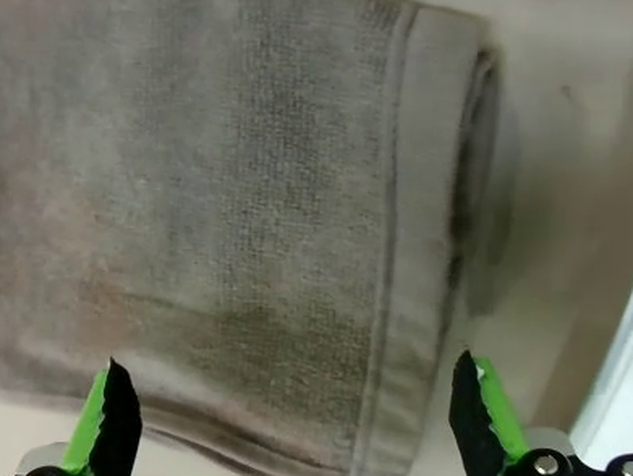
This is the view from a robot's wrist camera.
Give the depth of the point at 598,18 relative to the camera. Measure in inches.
Approximately 5.2 in.
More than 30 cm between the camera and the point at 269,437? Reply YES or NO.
NO
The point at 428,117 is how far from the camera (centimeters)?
About 13.3 cm from the camera.
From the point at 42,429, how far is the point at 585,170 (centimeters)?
Approximately 24.4 cm.
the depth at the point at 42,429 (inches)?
The point at 42,429 sits about 9.6 in away.
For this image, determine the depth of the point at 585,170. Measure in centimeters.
The camera is 14.6 cm from the point at 585,170.
